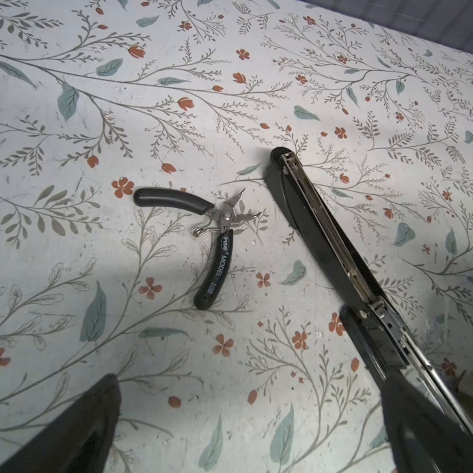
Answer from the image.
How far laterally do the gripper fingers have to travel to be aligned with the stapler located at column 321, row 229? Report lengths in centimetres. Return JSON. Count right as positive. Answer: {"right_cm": 6}
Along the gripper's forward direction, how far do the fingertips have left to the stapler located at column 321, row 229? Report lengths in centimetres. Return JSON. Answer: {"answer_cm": 13}
